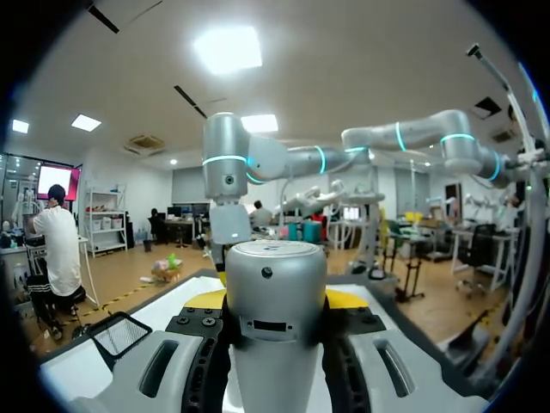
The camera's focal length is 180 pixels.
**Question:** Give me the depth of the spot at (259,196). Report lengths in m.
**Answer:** 5.012 m or so.

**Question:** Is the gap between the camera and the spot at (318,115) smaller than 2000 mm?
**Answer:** Nope

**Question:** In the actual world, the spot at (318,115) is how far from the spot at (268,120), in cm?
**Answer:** About 88.9 cm, straight-line.

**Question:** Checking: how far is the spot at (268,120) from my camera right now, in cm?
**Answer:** I'd estimate 297.3 cm.

